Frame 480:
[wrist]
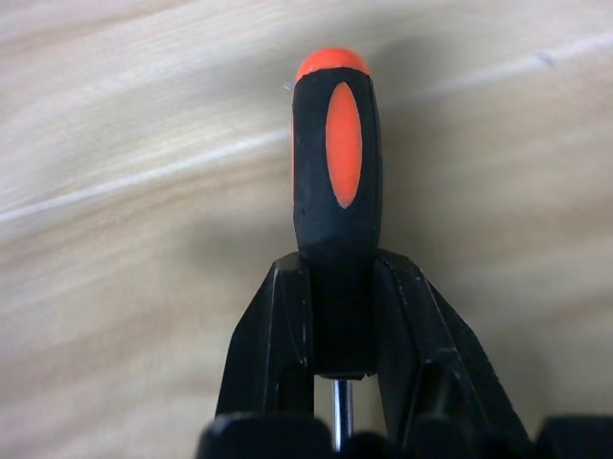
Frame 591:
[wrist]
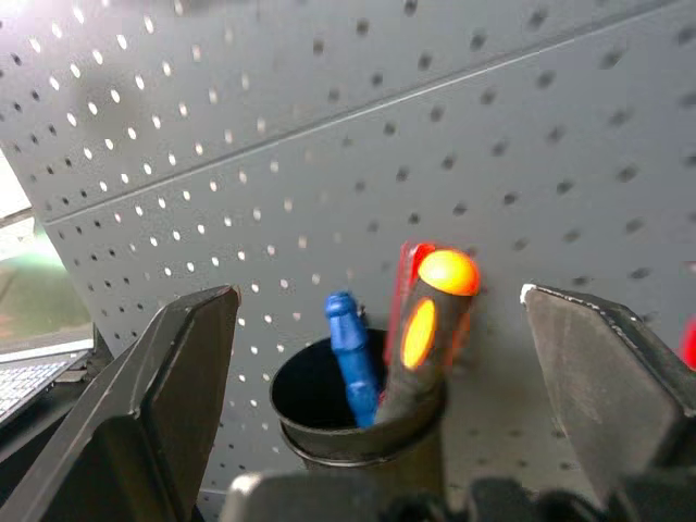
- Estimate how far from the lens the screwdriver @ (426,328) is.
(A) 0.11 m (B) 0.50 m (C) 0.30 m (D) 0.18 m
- D
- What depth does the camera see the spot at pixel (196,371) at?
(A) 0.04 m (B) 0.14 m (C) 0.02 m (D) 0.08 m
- D
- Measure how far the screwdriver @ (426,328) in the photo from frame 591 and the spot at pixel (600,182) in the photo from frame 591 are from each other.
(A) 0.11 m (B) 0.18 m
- A
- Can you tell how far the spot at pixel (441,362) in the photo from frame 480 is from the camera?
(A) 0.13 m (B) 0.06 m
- B
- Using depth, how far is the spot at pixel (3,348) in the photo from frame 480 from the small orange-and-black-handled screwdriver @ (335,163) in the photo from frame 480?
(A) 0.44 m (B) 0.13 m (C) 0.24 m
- B
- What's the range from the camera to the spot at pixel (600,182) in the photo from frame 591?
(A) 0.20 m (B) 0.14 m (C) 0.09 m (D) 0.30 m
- A
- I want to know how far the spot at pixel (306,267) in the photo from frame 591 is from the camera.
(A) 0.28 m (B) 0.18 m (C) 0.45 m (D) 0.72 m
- A
